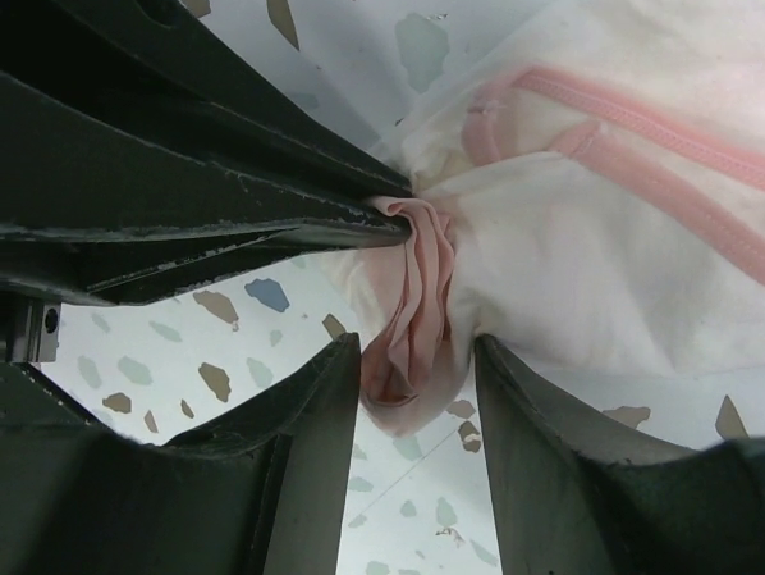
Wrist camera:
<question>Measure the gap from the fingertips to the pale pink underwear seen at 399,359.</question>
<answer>7 millimetres</answer>
